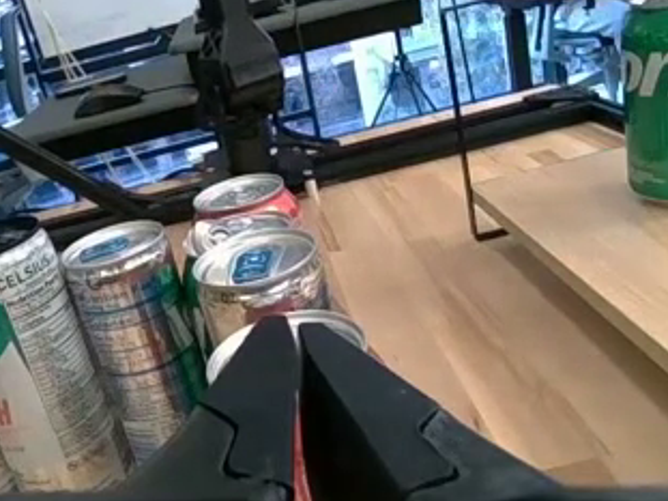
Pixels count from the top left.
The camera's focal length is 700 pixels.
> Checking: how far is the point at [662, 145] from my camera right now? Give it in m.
Depth: 0.442 meters.
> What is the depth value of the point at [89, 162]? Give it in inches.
That's 47.1 inches.
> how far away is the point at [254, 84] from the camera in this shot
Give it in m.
The camera is 0.690 meters from the point at [254, 84].
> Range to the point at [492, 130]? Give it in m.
0.790 meters, roughly.
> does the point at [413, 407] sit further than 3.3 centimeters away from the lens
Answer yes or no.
Yes.
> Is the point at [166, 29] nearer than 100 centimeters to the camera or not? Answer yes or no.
No.
